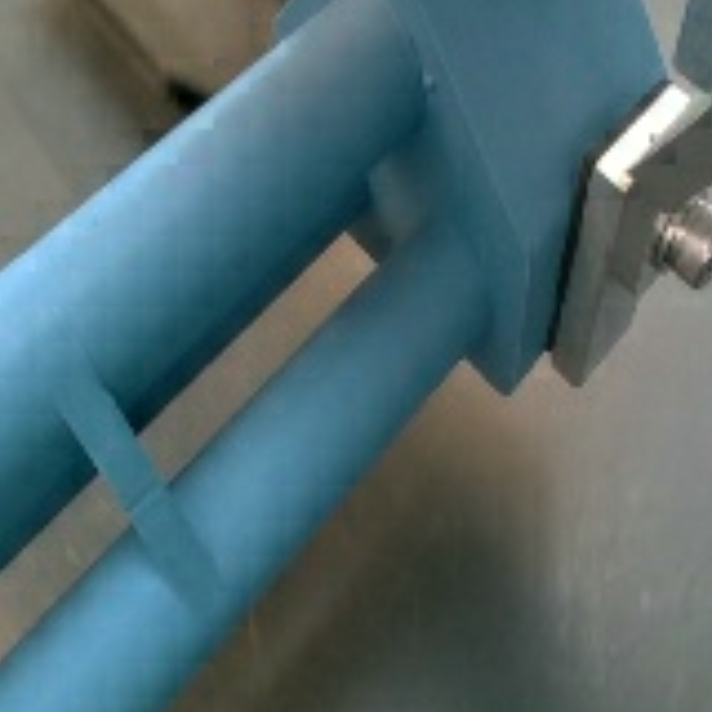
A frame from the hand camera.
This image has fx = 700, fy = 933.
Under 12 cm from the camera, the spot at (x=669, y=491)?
Nope
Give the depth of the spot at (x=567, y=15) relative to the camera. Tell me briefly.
11 cm from the camera.
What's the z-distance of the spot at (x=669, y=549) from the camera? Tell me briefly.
Its depth is about 17 cm.
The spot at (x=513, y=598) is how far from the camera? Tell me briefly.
Somewhere near 16 cm.
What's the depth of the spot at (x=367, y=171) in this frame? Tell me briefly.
About 11 cm from the camera.
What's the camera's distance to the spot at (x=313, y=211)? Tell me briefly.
11 cm or so.
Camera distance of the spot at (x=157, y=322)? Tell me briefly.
It's about 10 cm away.
